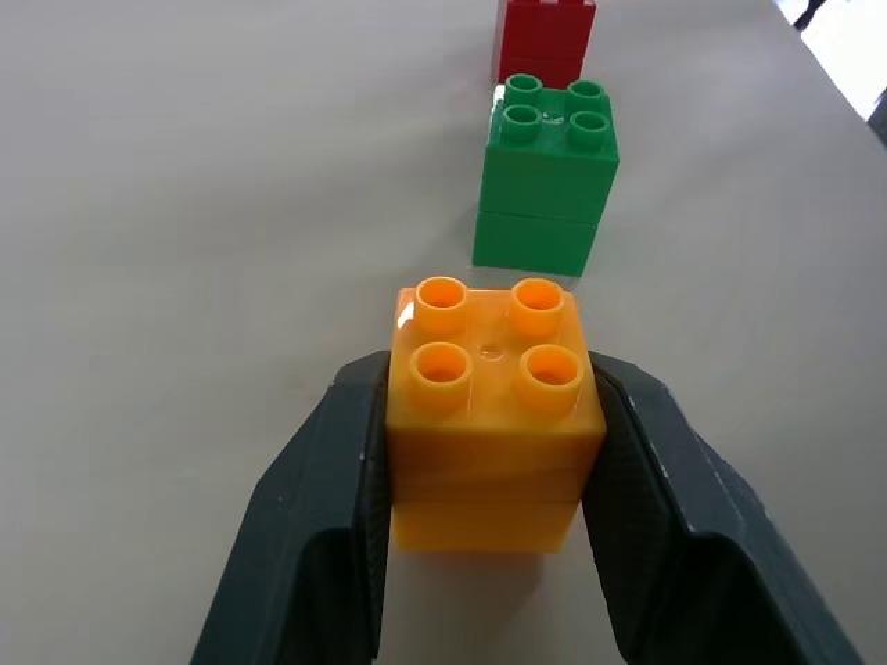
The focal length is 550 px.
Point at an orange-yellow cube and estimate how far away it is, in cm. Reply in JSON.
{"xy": [492, 417], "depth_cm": 7.7}
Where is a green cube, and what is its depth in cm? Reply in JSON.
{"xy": [543, 182], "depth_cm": 13.9}
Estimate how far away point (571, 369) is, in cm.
7.9
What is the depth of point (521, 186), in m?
0.141
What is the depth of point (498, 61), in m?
0.204
